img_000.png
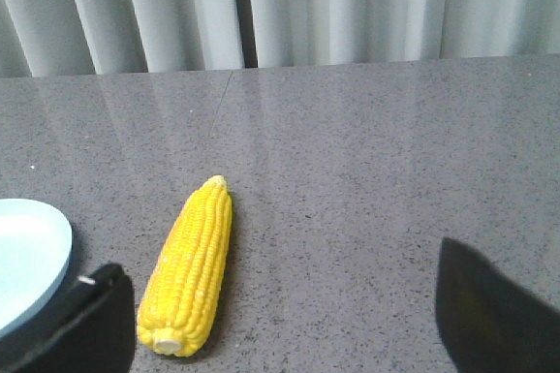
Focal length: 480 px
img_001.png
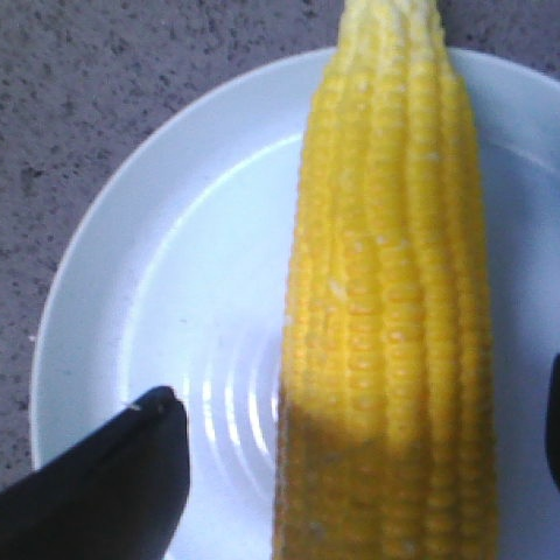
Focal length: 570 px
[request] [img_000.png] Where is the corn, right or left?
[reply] left
